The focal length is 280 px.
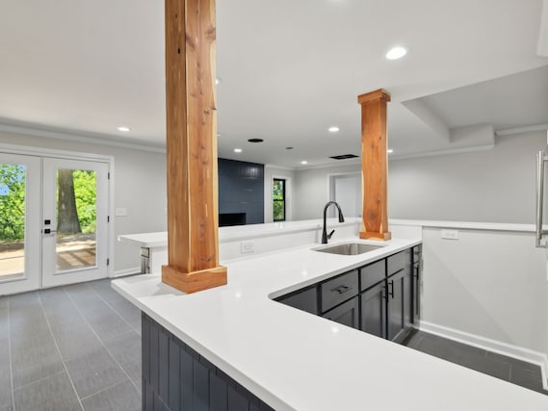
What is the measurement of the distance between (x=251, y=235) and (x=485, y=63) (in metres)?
2.26

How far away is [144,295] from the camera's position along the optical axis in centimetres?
113

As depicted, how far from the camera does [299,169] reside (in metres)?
8.67

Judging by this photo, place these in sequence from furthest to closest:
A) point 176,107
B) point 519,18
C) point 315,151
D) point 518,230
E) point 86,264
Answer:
point 315,151 > point 86,264 > point 518,230 > point 519,18 > point 176,107

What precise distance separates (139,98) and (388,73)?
242 centimetres

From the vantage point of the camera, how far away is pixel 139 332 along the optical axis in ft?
8.66

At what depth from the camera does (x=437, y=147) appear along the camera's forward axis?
18.3 ft

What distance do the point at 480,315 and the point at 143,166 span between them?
5.19m

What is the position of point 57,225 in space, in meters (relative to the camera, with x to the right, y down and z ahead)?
(-3.28, 0.31, 4.06)

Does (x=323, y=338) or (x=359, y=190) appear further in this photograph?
(x=359, y=190)

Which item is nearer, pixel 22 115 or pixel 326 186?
pixel 22 115

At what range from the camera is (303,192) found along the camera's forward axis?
8518mm

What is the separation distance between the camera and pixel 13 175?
3.66 metres

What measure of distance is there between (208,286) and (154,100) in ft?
8.10

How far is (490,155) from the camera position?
531cm

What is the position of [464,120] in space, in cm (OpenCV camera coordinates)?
(300, -134, 453)

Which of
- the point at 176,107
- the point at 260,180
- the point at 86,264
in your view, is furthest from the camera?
the point at 260,180

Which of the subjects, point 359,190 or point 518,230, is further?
point 359,190

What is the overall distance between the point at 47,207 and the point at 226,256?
3671 mm

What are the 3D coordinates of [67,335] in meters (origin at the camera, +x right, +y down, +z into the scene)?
(-1.95, 1.23, 2.55)

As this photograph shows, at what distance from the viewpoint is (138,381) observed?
193 cm

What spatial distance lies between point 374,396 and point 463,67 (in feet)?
8.77

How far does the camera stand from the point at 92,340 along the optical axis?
247cm
